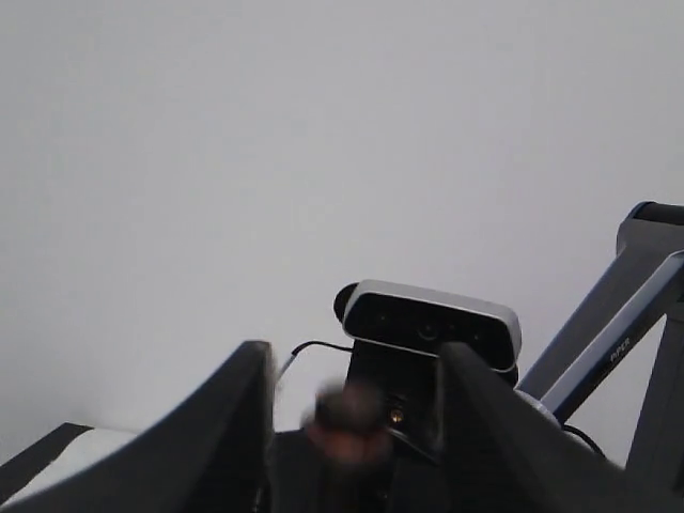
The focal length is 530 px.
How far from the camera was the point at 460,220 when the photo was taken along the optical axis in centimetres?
66.3

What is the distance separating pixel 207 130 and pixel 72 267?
266 mm

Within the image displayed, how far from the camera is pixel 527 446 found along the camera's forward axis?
7.7 cm

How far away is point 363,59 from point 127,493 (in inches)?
24.24

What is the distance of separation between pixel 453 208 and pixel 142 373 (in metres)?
0.483

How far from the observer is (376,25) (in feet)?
2.024

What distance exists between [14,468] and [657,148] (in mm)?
871

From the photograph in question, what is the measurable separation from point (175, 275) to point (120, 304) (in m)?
0.090

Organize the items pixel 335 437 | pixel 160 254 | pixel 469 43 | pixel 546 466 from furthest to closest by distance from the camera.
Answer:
pixel 160 254 → pixel 469 43 → pixel 335 437 → pixel 546 466

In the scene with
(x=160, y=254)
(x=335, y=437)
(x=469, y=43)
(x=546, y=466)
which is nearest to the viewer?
(x=546, y=466)

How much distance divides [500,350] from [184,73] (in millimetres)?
567

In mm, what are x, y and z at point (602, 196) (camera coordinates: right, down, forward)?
(312, -45, 640)

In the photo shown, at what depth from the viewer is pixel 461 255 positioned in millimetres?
673

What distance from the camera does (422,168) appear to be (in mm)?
652

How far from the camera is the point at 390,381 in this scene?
21.9 centimetres

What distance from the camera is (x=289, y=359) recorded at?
71.6 centimetres

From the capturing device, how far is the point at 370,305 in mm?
218

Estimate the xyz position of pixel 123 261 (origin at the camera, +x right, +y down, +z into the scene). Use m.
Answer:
(-0.293, 0.037, 0.709)

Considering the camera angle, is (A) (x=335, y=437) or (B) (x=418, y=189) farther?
(B) (x=418, y=189)

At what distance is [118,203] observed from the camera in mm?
692

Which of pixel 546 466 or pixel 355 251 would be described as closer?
pixel 546 466

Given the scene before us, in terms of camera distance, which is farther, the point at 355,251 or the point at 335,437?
the point at 355,251

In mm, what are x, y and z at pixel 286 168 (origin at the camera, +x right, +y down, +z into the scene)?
(-71, -83, 667)
